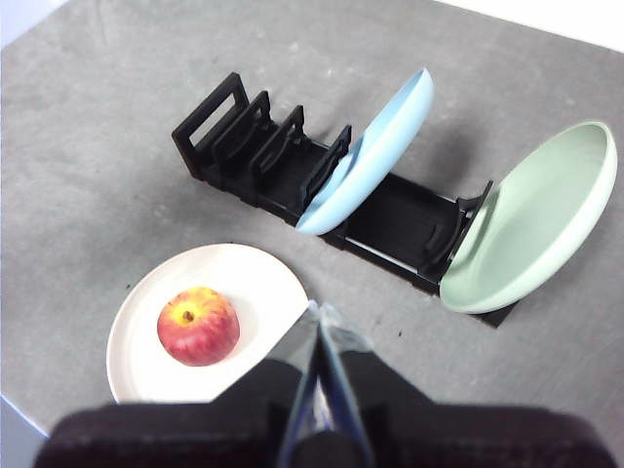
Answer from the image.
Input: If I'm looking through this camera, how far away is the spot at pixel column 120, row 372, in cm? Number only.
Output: 42.4
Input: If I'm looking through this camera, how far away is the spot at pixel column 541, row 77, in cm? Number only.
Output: 61.5
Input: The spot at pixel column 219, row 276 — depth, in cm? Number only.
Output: 48.0
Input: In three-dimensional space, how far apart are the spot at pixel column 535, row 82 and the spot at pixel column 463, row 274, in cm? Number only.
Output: 33.9
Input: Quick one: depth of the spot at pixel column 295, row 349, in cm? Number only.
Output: 10.0
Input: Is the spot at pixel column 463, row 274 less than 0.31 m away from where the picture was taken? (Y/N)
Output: N
